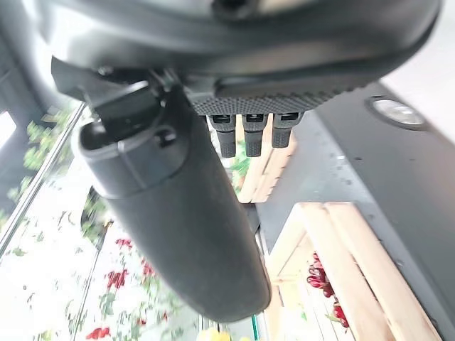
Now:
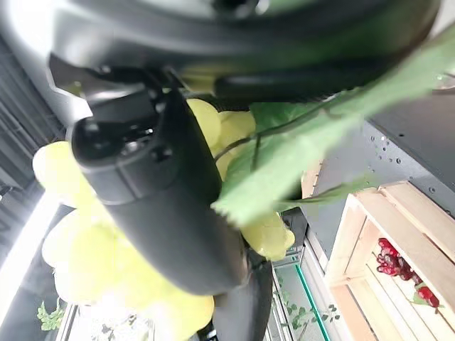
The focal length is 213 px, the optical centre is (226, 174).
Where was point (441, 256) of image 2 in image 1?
[362, 282]
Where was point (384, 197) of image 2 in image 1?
[326, 214]
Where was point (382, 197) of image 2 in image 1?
[325, 214]
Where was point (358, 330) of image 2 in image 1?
[277, 330]
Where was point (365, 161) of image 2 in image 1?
[321, 175]
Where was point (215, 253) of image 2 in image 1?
moved
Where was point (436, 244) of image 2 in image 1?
[361, 270]
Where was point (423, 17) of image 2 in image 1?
on the gripper
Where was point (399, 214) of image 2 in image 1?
[336, 234]
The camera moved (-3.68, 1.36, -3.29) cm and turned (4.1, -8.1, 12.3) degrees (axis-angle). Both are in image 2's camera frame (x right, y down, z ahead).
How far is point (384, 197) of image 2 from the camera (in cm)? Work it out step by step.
Match in image 1: (326, 214)
Lens distortion: small
Without the rotation = (326, 214) rotated by (-4.1, 8.1, -12.3) degrees = (376, 206)
Disparity in y = 206 - 197 = 9 px, too small to triangulate
Depth by eye ≈ 44.2 cm
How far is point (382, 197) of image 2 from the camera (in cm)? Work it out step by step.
Match in image 1: (325, 214)
Lens distortion: small
Without the rotation = (325, 214) rotated by (-4.1, 8.1, -12.3) degrees = (375, 206)
Disparity in y = 206 - 197 = 9 px, too small to triangulate
Depth by eye ≈ 43.9 cm
